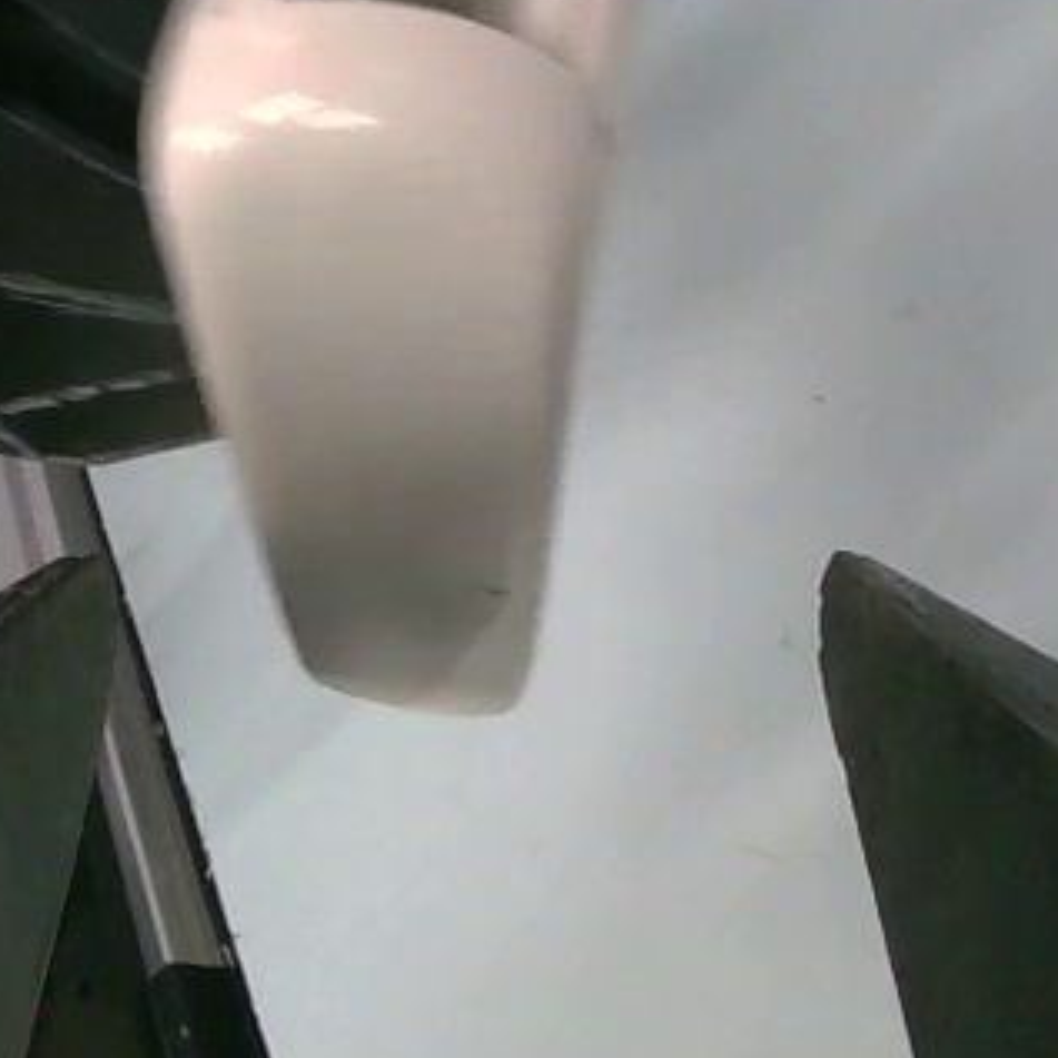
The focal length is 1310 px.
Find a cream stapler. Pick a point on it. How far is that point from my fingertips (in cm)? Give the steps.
Where the fingertips would meet: at (461, 587), depth ≈ 14.9 cm
Cream stapler: at (392, 302), depth ≈ 8.3 cm
Forward = object depth − fingertip depth = 8.3 − 14.9 = -6.6 cm
Right of the fingertips ≈ -0.4 cm
Down from the fingertips ≈ -2.6 cm
Straight-line distance = √(forward² + right² + down²) = √((-6.6)² + (-0.4)² + (-2.6)²) = 7.1 cm
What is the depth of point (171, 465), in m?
0.470
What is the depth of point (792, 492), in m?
0.297
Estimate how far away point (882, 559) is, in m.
0.275
